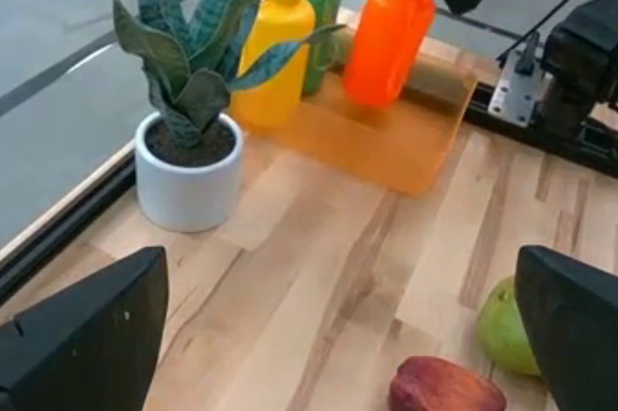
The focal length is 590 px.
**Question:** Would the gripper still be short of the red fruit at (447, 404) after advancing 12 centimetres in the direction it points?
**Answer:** Yes.

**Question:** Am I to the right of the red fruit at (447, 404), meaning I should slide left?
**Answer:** No.

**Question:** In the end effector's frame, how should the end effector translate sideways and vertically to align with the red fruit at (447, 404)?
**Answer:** Right 9.0 centimetres; down 22.5 centimetres.

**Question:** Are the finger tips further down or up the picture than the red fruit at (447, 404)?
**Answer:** Up.

